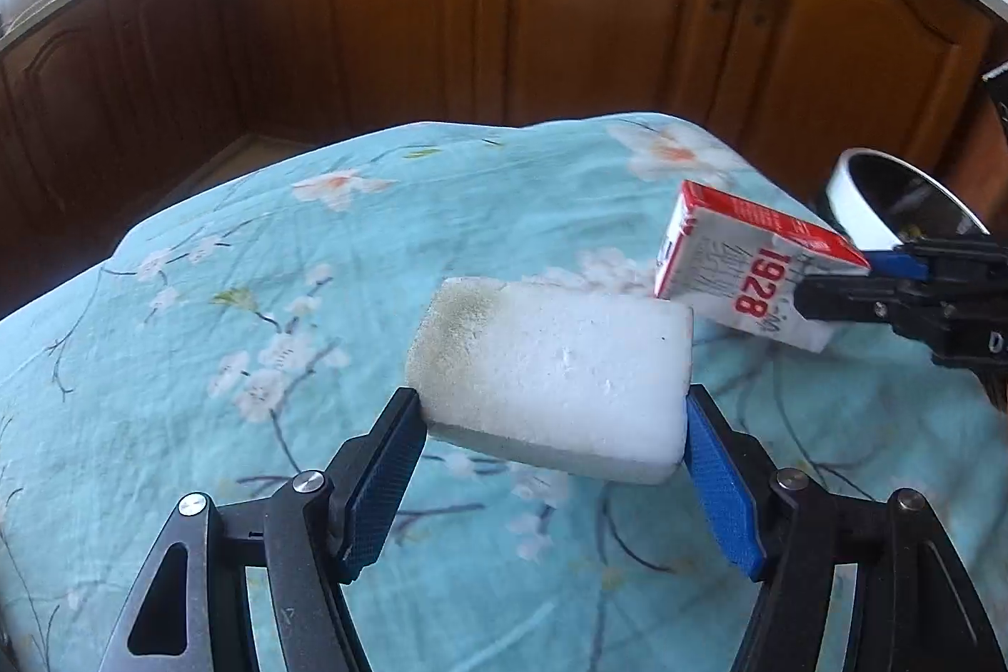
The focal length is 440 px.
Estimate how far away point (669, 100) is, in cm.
67.2
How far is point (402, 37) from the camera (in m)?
0.75
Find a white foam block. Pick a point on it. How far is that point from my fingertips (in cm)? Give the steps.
Where the fingertips would meet: at (549, 395), depth ≈ 13.1 cm
White foam block: at (574, 381), depth ≈ 10.5 cm
Ahead = object depth - fingertip depth = 10.5 - 13.1 = -2.6 cm
Right of the fingertips ≈ 0.6 cm
Down from the fingertips ≈ -1.0 cm
Distance = sqrt(ahead^2 + right^2 + down^2) = sqrt((-2.6)^2 + 0.6^2 + (-1.0)^2) = 2.8 cm
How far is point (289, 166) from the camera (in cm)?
23.4
